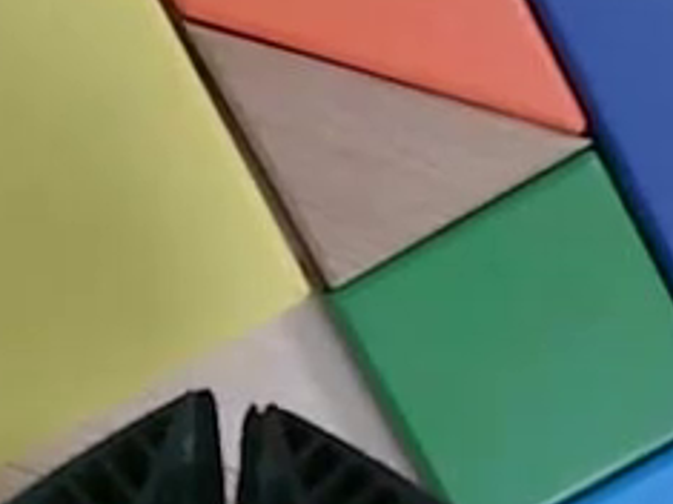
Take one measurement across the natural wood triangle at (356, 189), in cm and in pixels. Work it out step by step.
Actual size ≈ 2.4 cm
Endpoints: (330, 278), (388, 80)
Apparent size = √((388 − 330)² + (278 − 80)²) = 206 px
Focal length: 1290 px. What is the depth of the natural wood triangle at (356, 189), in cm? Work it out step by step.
Distance from the camera = focal length × actual size ÷ apparent size = 1290 × 2.4 ÷ 206 = 15.0 cm
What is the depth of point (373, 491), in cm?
11.3
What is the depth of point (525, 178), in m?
0.154
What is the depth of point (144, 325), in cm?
15.6
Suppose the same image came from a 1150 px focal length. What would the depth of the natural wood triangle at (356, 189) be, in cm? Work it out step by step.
Distance from the camera = focal length × actual size ÷ apparent size = 1150 × 2.4 ÷ 206 = 13.4 cm
